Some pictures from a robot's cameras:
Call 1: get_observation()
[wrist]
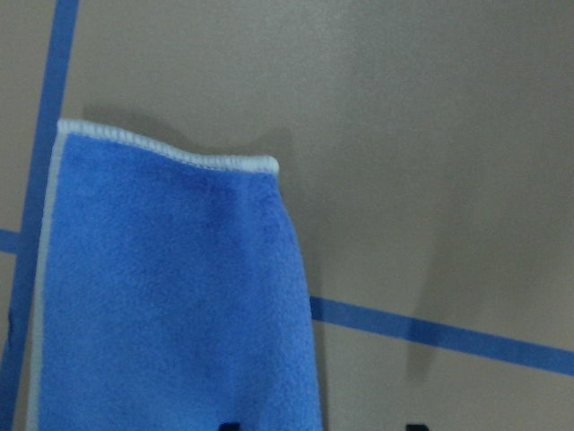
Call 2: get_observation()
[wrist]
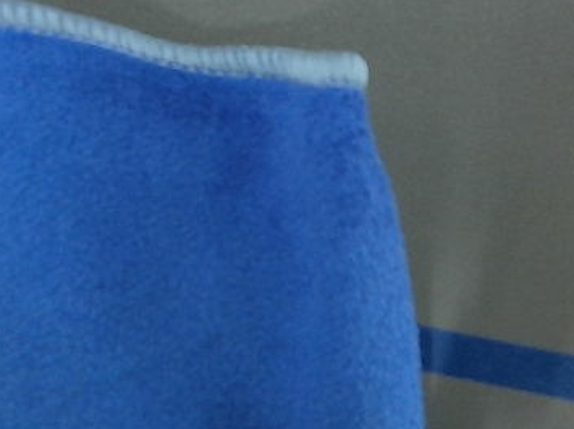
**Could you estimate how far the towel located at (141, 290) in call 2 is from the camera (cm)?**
The depth of the towel located at (141, 290) in call 2 is 15.5cm.

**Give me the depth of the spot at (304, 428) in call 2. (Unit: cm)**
The image puts the spot at (304, 428) in call 2 at a depth of 15.0cm.

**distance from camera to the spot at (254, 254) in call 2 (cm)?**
As far as I can tell, the spot at (254, 254) in call 2 is 15.1cm from the camera.

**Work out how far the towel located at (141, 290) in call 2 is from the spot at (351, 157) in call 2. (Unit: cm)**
Going straight from the towel located at (141, 290) in call 2 to the spot at (351, 157) in call 2 covers 5.1cm.

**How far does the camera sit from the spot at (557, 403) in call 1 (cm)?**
The range from the camera to the spot at (557, 403) in call 1 is 17.3cm.

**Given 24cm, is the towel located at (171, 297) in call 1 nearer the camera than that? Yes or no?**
yes

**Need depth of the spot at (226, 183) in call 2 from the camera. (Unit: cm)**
The camera depth at the spot at (226, 183) in call 2 is 15.1cm.

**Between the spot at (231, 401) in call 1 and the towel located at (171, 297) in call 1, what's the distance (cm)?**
The spot at (231, 401) in call 1 and the towel located at (171, 297) in call 1 are 4.8cm apart.

